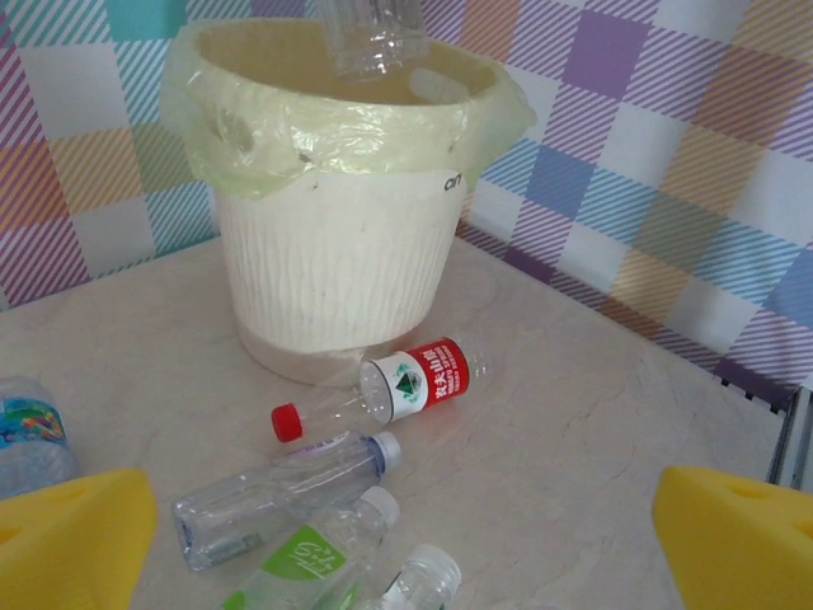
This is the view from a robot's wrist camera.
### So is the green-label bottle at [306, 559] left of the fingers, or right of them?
left

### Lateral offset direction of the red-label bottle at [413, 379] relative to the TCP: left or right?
right

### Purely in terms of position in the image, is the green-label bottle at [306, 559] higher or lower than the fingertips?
lower

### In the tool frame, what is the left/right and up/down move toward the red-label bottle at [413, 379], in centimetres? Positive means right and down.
[1.4, 19.6]

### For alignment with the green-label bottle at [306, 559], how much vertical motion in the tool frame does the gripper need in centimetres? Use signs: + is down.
22.2

